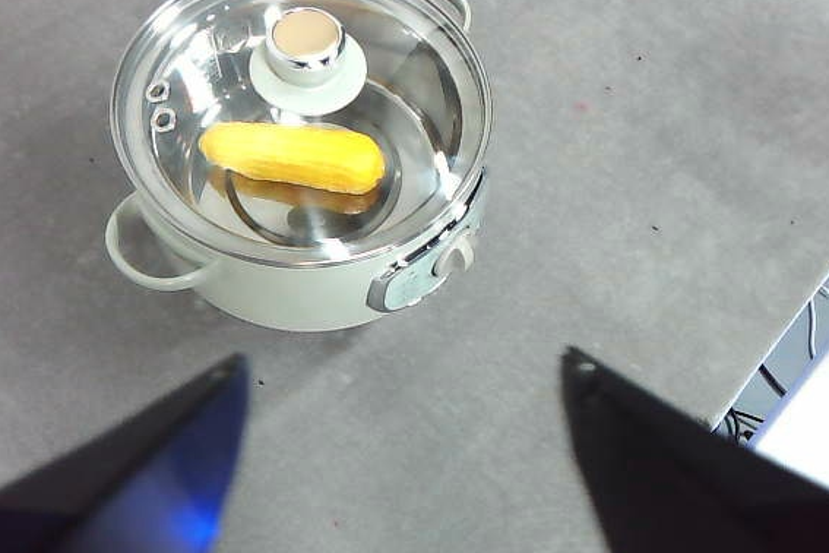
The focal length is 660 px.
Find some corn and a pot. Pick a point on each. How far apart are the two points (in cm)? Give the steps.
Corn: at (291, 157), depth ≈ 45.0 cm
Pot: at (300, 288), depth ≈ 40.0 cm
Gap across the image ≈ 8.7 cm
Depth gap = 45.0 − 40.0 = 5.0 cm
Straight-line distance = √(gap across the image² + depth gap²) = √(8.7² + 5.0²) = 10.0 cm
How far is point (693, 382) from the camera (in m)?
0.506
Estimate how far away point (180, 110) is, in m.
0.448
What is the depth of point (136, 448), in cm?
9.0
